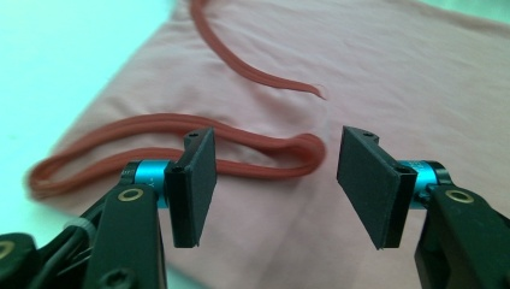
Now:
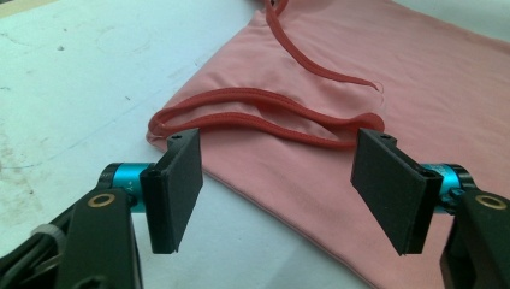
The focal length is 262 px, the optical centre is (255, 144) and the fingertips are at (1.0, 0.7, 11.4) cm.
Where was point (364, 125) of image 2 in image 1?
[301, 150]
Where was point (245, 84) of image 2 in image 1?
[156, 109]
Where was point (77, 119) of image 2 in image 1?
out of view
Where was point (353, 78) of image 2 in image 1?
[291, 83]
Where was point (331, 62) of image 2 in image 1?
[270, 57]
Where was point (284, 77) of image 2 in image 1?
[206, 92]
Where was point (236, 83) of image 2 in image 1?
[144, 109]
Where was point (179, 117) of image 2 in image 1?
[71, 164]
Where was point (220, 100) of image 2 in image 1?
[125, 134]
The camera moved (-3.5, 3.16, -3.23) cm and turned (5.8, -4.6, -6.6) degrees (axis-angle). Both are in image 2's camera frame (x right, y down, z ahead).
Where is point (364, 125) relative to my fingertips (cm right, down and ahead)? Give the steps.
Match in image 1: (301, 150)
Lens distortion: small
Without the rotation = (301, 150) rotated by (-5.8, 4.6, 6.6) degrees = (321, 184)
Parallax in y = 184 − 125 = 59 px
Pixels from centre = 184 − 144 = 40 px
Depth = (focal length × move down − pixels from centre × move ahead) / parallax = (262 × 3.16 − 40 × (-3.23)) / 59 = (827.92 − (-129.2)) / 59 = 957.12 / 59 = 16.2 cm
Right of the camera = (x − centre x) × depth / focal length = (364 − 255) × 16.2 / 262 = 6.7 cm
Down from the camera = (y − centre y) × depth / focal length = (125 − 144) × 16.2 / 262 = -1.2 cm
From the fingertips = (right, down, depth) − fingertips = (6.7, -1.2, 16.2) − (1.0, 0.7, 11.4) = (5.7, -1.9, 4.8) cm
Would closing now pinch that exact spot? no
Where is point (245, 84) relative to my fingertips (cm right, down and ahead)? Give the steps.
Match in image 1: (156, 109)
Lens distortion: small
Without the rotation = (156, 109) rotated by (-5.8, 4.6, 6.6) degrees = (183, 127)
Parallax in x = 183 − 245 = -62 px
Pixels from centre = 183 − 255 = -72 px
Depth = (focal length × move right − pixels from centre × move ahead) / parallax = (262 × (-3.5) − (-72) × (-3.23)) / (-62) = (-917 − 232.56) / (-62) = -1149.56 / (-62) = 18.5 cm
Right of the camera = (x − centre x) × depth / focal length = (245 − 255) × 18.5 / 262 = -0.7 cm
Down from the camera = (y − centre y) × depth / focal length = (84 − 144) × 18.5 / 262 = -4.2 cm
From the fingertips = (right, down, depth) − fingertips = (-0.7, -4.2, 18.5) − (1.0, 0.7, 11.4) = (-1.7, -4.9, 7.1) cm
Would closing now pinch that exact spot? no
